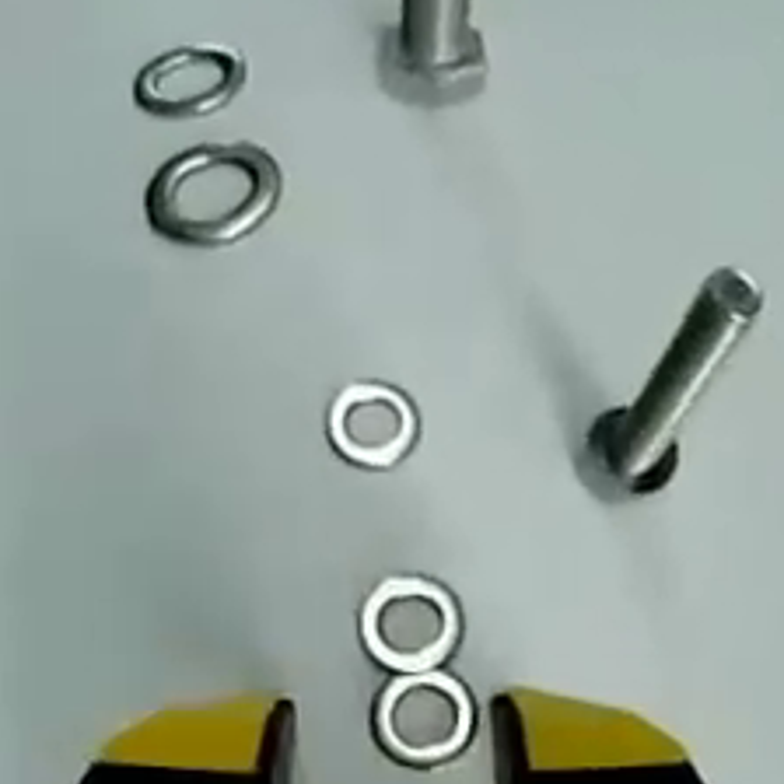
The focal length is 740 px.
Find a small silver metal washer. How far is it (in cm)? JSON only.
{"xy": [369, 393], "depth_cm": 15.6}
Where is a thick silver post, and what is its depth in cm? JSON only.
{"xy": [635, 442], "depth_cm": 13.0}
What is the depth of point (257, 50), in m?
0.221
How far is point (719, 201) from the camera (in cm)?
18.4
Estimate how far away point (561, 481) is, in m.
0.145
